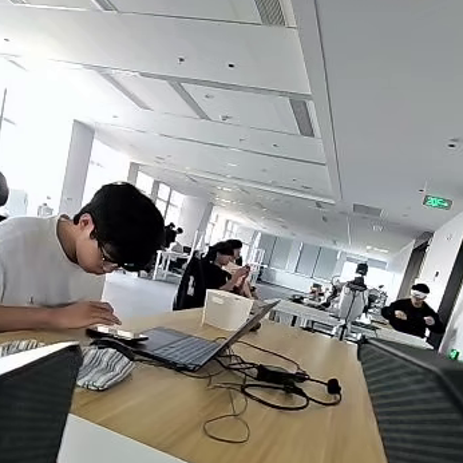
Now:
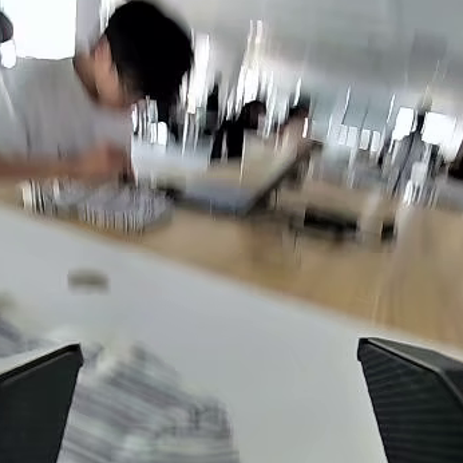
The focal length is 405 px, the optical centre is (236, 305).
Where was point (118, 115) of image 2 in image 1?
[89, 276]
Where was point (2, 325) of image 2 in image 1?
out of view
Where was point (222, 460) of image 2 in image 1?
out of view
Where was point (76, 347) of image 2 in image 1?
on the gripper
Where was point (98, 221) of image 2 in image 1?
hidden
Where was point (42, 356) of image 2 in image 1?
on the gripper
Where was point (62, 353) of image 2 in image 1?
on the gripper
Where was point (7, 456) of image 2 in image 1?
on the gripper
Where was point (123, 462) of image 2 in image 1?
out of view
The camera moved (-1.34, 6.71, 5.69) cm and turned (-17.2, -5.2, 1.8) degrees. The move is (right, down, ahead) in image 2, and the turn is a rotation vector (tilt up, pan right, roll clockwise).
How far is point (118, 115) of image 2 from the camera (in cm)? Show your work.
Match in image 1: (89, 276)
Lens distortion: small
Without the rotation = (89, 276) rotated by (17.2, 5.2, -1.8) degrees = (118, 154)
Shift in y = 154 - 115 = 39 px
Pixels from centre = 154 - 305 = -151 px
Depth = (focal length * move down - pixels from centre * move ahead) / shift = (405 * 6.71 - (-151) * 5.69) / 39 = (2717.55 - (-859.19)) / 39 = 3576.74 / 39 = 91.7 cm
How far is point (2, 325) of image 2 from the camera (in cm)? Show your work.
Match in image 1: out of view, so can't triangulate
Estimated depth: about 36.9 cm
